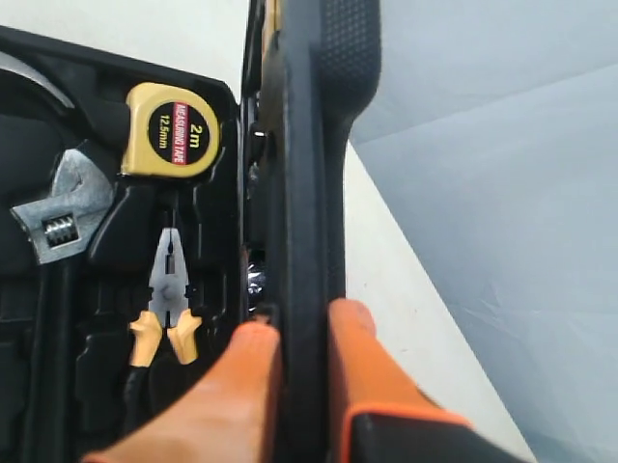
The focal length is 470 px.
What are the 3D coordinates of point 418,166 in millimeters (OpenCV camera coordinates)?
(115, -46, 496)

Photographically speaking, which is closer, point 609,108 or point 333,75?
point 333,75

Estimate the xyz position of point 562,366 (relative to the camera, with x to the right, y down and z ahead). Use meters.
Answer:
(0.289, 0.176, 0.546)

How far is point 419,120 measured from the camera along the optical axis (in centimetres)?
46.3

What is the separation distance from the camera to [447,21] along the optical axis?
1.285ft

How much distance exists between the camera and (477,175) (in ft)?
1.51

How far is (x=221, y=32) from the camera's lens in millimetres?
379

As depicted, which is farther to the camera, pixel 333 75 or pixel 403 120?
pixel 403 120

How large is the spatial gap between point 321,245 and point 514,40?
0.33 m

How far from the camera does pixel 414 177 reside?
50.7cm

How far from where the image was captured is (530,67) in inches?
14.67

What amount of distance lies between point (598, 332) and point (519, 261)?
0.10m

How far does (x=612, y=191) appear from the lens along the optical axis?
39.2cm

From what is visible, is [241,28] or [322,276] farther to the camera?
[241,28]

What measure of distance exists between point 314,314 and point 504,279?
470mm

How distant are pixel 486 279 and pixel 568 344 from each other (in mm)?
109

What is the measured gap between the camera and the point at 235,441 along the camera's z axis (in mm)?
63
